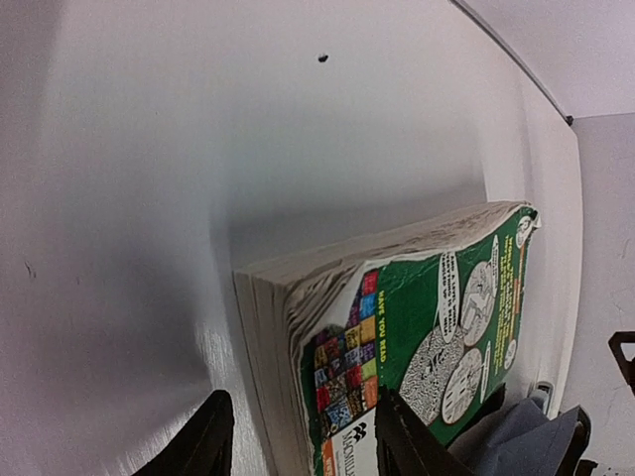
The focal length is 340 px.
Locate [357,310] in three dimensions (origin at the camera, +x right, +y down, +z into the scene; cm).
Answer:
(1.5, 2.4, 10.2)

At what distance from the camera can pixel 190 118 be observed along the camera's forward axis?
0.096 metres

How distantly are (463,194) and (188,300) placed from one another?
0.174 metres

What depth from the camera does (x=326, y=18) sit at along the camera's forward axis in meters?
0.129

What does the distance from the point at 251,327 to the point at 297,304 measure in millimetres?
25

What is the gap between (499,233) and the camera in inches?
6.54

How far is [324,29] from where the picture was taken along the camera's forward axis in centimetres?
12.8

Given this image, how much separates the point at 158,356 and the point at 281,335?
0.128 ft

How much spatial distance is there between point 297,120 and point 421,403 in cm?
12.9

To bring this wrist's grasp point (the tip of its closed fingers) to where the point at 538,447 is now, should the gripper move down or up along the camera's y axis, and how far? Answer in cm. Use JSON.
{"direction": "down", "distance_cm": 11.1}

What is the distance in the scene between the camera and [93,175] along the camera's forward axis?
80 millimetres

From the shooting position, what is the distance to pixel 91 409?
0.252 feet

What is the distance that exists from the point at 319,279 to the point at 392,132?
94 mm

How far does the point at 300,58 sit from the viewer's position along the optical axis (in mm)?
121

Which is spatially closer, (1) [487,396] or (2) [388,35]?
(2) [388,35]

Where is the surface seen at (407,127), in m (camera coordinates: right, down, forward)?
(0.050, -0.053, 0.161)

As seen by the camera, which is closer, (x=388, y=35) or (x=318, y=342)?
(x=318, y=342)

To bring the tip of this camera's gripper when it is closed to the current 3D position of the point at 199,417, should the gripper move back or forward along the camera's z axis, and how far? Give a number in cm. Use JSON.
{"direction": "back", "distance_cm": 2.1}

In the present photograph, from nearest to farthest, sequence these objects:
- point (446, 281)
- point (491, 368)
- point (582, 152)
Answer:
point (446, 281) < point (491, 368) < point (582, 152)

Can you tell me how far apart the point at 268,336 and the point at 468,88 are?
21.6 cm

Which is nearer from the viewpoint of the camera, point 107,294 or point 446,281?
point 107,294

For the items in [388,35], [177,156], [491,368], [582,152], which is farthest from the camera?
[582,152]

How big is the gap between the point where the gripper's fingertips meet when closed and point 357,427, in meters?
0.027

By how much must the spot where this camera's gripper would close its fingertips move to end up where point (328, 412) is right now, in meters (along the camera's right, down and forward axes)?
(0.006, 0.005, 0.003)

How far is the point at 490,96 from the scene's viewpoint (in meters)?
0.236

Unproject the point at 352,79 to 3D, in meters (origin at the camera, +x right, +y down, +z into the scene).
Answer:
(0.019, -0.067, 0.138)

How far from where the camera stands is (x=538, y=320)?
0.337 meters
